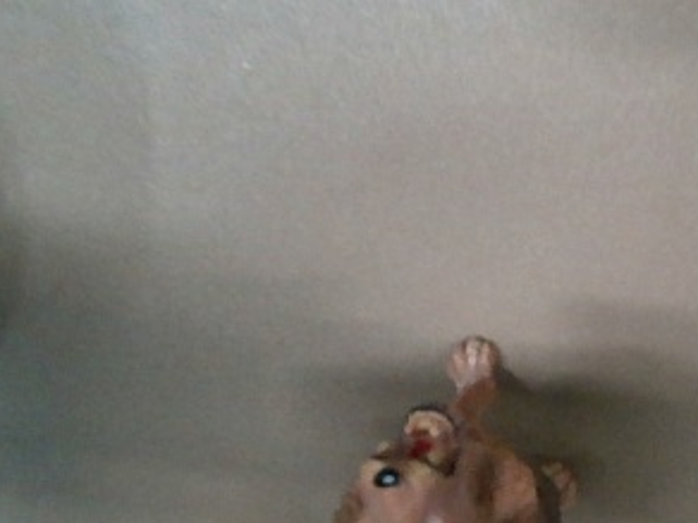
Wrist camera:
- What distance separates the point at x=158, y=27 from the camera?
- 18 cm
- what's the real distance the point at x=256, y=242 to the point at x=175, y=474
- 6 cm
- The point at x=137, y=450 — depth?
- 22 cm
